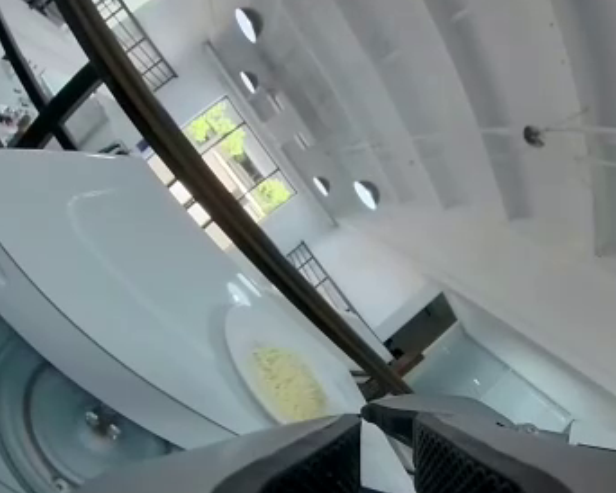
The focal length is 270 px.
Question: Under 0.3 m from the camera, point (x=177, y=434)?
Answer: yes

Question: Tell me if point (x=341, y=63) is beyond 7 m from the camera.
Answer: no

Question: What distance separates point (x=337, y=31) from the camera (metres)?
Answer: The scene depth at point (x=337, y=31) is 3.71 m.

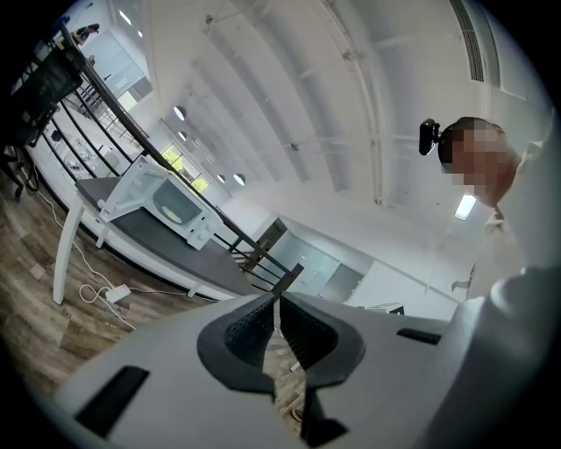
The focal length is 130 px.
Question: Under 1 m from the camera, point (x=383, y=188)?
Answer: no

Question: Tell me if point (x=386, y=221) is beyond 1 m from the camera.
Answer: yes

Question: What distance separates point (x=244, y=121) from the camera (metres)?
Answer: The scene depth at point (x=244, y=121) is 3.44 m.

